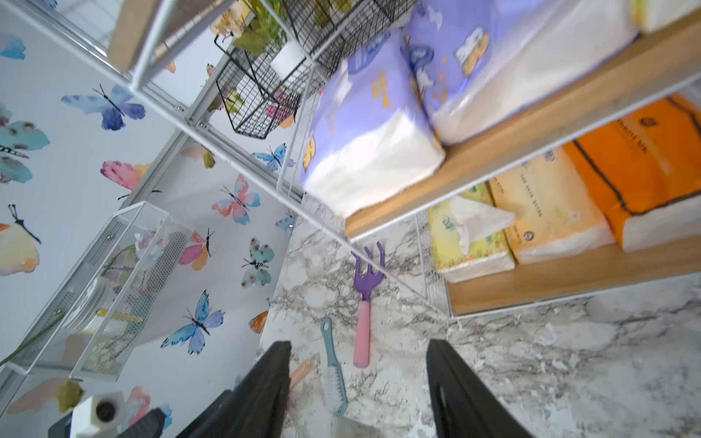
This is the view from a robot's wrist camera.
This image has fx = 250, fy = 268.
Input: How far should the end effector advance along its axis to be level with the pale yellow tissue pack located at x=560, y=225 (inches)?
Output: approximately 7.2 inches
Input: The pale yellow tissue pack located at x=560, y=225 right of the gripper? Return a boolean.
Output: true
